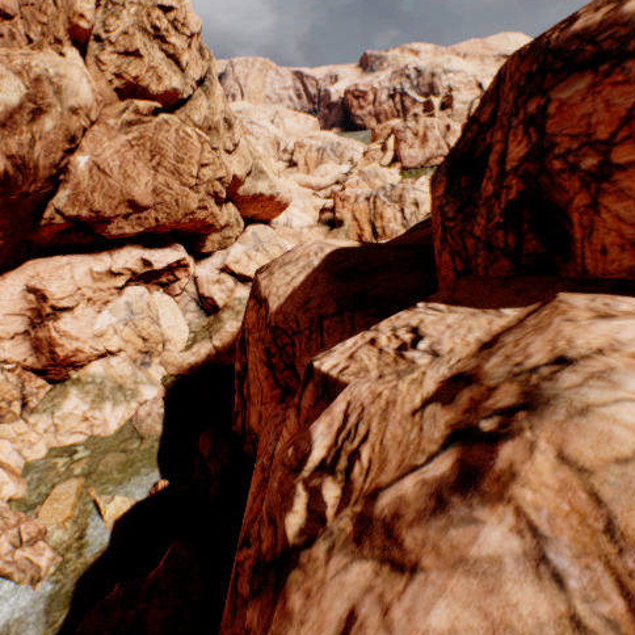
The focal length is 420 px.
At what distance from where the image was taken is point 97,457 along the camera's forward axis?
1078 inches

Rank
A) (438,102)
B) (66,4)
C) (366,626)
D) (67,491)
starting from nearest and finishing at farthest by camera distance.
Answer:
(366,626) < (67,491) < (66,4) < (438,102)

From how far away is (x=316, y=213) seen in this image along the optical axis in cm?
5269

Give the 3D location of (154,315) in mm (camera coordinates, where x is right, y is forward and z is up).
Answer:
(-14028, 34880, 237)

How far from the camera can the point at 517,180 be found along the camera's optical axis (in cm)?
972

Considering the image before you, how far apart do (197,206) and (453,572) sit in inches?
1294

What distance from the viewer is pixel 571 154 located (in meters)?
8.46

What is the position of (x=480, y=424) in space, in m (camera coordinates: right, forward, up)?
(2.02, 5.58, -1.31)

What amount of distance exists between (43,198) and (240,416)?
812 inches

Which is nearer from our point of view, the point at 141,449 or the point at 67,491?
the point at 67,491

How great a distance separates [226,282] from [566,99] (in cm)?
3360

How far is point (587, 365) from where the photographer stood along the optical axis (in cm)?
549

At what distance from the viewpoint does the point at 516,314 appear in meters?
8.54

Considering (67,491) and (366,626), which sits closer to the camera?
(366,626)

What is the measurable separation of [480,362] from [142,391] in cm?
3016

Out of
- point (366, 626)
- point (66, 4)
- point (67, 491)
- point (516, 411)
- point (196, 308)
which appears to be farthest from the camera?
point (196, 308)

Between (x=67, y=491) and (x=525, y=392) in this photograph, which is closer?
(x=525, y=392)

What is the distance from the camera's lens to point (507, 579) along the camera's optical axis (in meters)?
4.03

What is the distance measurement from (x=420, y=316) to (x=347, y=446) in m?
4.00

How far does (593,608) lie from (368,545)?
2.14 metres

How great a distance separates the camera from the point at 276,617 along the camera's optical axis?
5052 millimetres

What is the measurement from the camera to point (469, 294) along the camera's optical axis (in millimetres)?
10098

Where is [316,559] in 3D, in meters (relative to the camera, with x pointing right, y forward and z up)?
(-0.04, 5.35, -2.91)
